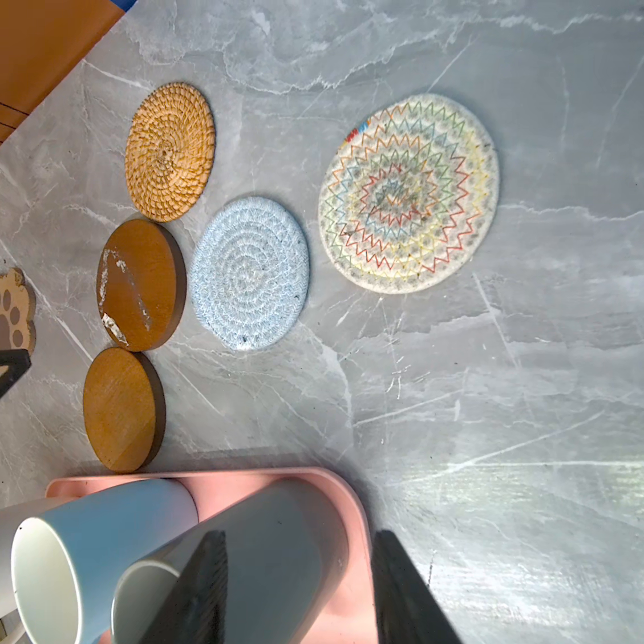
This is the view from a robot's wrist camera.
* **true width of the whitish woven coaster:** 10.4 centimetres.
